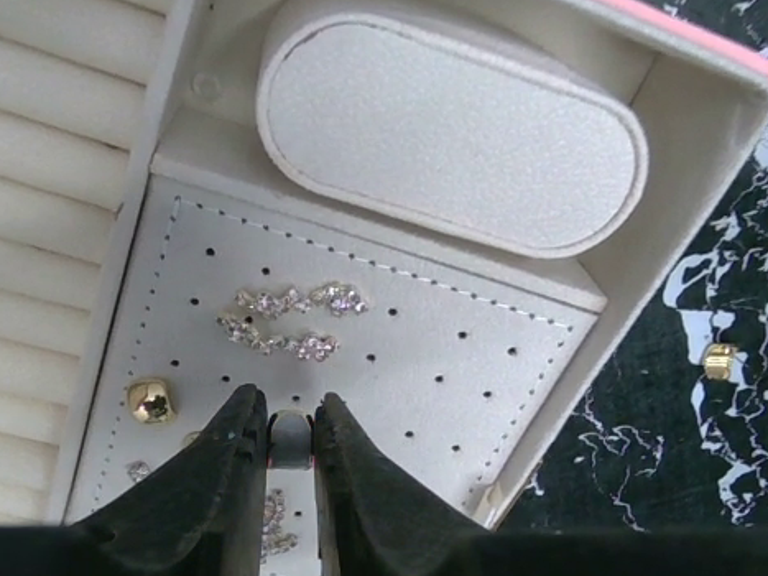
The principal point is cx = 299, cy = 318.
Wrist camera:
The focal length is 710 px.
**Relative to the camera, where is the gold stud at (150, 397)? Axes are x right, y down, z forward; units are cm.**
(-3.4, 1.8, 16.1)

